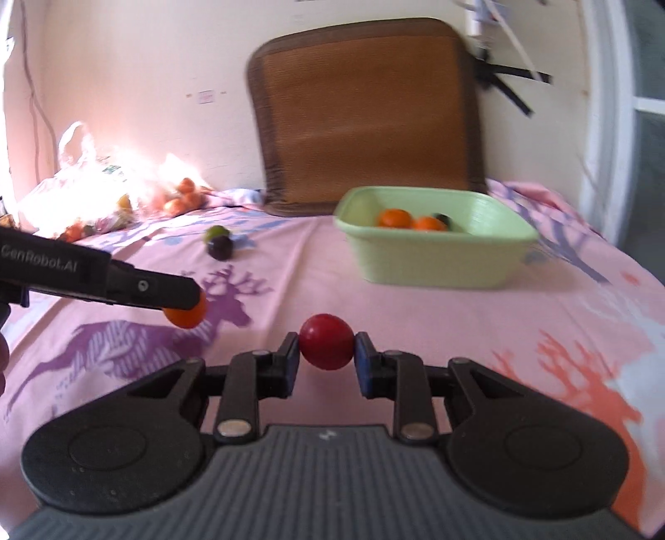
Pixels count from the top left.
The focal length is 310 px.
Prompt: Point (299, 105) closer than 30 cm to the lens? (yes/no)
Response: no

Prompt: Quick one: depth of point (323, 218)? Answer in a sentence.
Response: Measured from the camera, point (323, 218) is 42.6 cm away.

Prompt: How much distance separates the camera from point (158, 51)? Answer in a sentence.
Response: The distance between the lens and point (158, 51) is 44.9 cm.

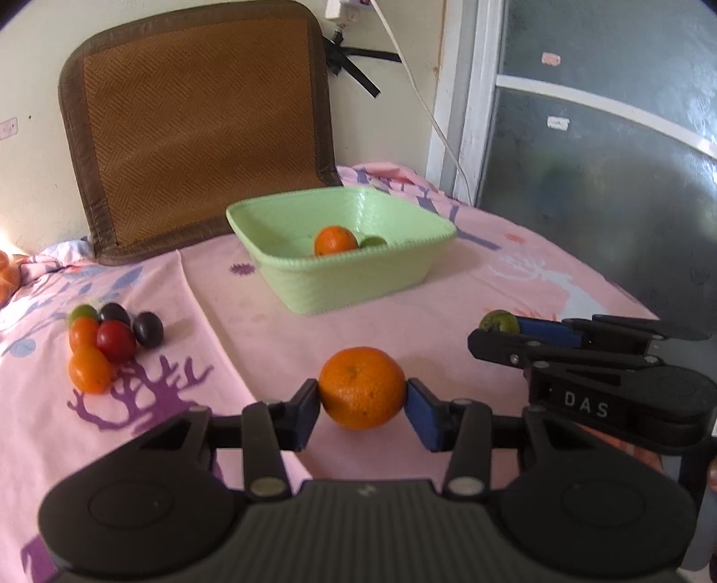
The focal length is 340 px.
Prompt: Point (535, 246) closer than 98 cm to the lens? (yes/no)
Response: yes

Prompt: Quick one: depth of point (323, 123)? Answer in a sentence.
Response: Measured from the camera, point (323, 123) is 48.1 cm away.

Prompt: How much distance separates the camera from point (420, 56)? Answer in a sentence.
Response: The distance between the lens and point (420, 56) is 53.2 cm.

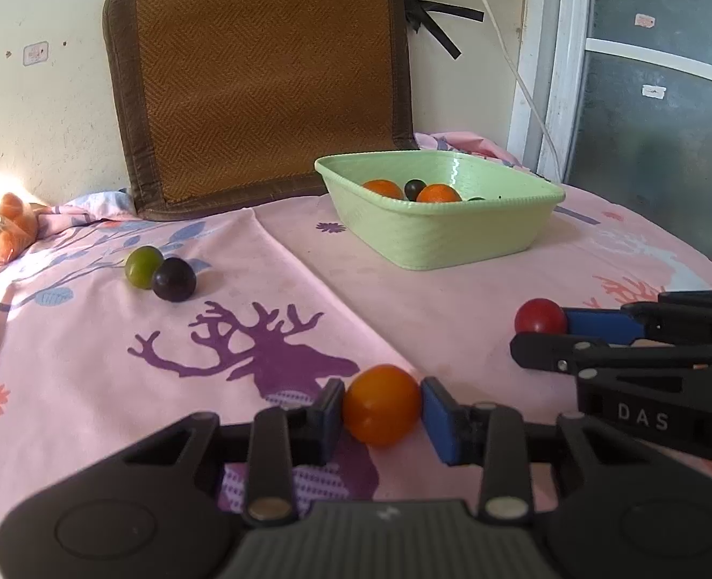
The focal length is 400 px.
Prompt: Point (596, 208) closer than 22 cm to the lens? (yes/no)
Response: no

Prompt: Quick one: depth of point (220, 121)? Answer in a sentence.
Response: Measured from the camera, point (220, 121) is 43.0 cm away.

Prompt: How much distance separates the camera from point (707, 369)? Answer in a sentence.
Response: The distance between the lens and point (707, 369) is 9.5 cm.

